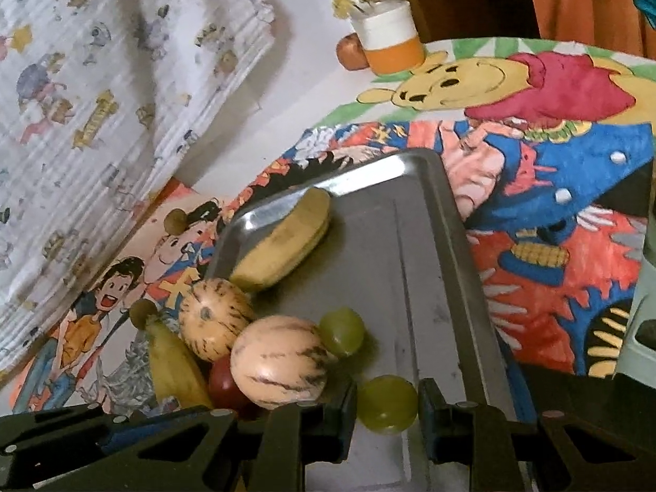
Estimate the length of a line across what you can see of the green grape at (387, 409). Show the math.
Actual size ≈ 2.1 cm
Edges: (387, 375), (387, 434)
Size in pixels = 434 − 375 = 59 px
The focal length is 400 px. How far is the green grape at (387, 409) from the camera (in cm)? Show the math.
Depth = focal length × actual size ÷ size in pixels = 400 × 2.1 ÷ 59 = 14.2 cm
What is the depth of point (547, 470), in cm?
7.1
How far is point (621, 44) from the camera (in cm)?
48.4
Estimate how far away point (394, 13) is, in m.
0.41
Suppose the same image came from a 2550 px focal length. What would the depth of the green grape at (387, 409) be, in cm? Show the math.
Depth = focal length × actual size ÷ size in pixels = 2550 × 2.1 ÷ 59 = 90.8 cm
